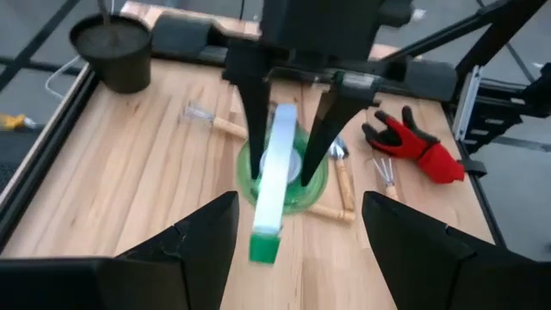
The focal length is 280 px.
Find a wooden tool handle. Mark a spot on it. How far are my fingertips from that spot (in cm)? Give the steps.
Where the fingertips would meet: at (303, 206), depth ≈ 11.0 cm
Wooden tool handle: at (347, 194), depth ≈ 46.1 cm
Forward = object depth - fingertip depth = 46.1 - 11.0 = 35.1 cm
Right of the fingertips ≈ 10.5 cm
Down from the fingertips ≈ 4.2 cm
Straight-line distance = √(forward² + right² + down²) = √(35.1² + 10.5² + 4.2²) = 36.9 cm
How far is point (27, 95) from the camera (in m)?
1.47
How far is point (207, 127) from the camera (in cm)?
50.4
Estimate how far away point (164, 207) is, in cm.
41.3
